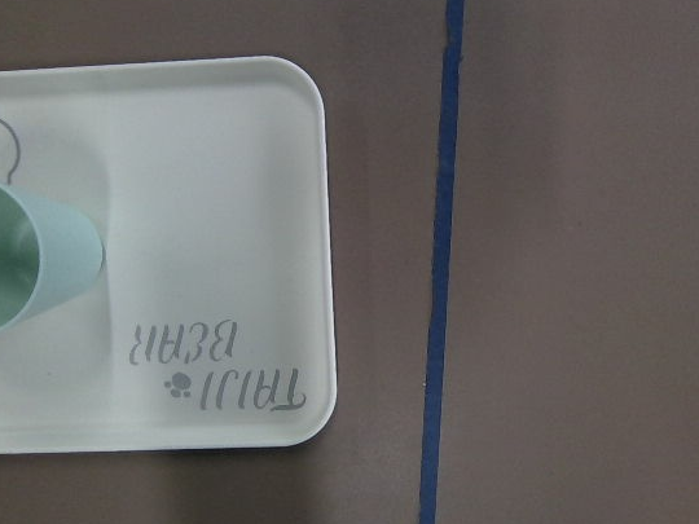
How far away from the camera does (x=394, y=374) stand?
0.352 meters

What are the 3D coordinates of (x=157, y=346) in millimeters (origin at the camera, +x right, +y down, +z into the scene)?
(-114, 50, 357)

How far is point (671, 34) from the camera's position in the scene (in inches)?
13.30

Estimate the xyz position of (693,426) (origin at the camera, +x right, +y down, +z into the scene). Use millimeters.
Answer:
(201, 96, 344)

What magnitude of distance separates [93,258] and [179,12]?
0.150 meters

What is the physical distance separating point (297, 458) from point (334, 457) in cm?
2.2

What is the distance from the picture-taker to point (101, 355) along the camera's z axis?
14.14 inches

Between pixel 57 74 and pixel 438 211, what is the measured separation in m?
0.234

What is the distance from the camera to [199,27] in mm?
350

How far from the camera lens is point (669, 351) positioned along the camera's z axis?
344 mm

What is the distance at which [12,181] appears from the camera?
359 millimetres

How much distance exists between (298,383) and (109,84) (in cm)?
20.6

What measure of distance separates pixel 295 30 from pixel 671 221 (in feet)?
0.794

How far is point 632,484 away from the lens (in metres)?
0.346

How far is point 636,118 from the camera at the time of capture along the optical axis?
34.0 cm

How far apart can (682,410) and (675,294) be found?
0.226 ft

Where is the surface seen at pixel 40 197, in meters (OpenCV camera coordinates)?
(-0.160, -0.033, 0.313)

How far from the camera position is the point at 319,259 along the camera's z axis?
0.350 metres
